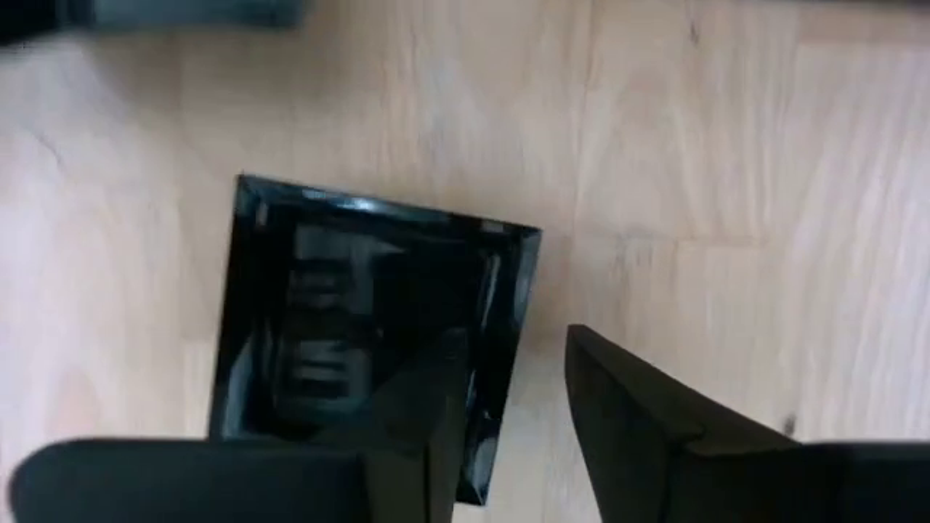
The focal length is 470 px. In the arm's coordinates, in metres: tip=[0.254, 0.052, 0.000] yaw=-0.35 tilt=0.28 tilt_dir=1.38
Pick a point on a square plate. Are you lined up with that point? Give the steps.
Square plate: at (369, 342)
Where the gripper would land: (512, 343)
Error right in the picture ~ -0.034 m
Error up in the picture ~ -0.001 m
Picture right, in the arm's axes = (cos(yaw), sin(yaw)) = (cos(-0.35), sin(-0.35)) = (0.939, -0.343)
Picture up, in the arm's axes = (-sin(yaw), cos(yaw)) = (0.343, 0.939)
Move = error right * picture right + error up * picture up = -0.034 * (0.939, -0.343) + (-0.001) * (0.343, 0.939) = (-0.032, 0.011) m
Target = tip + move = (0.254, 0.052) + (-0.032, 0.011) = (0.222, 0.063) m
Distance to move = sqrt((-0.032)**2 + 0.011**2) = 0.034 m
Lined up (within 0.02 m)? 0.034 >= 0.02, so no
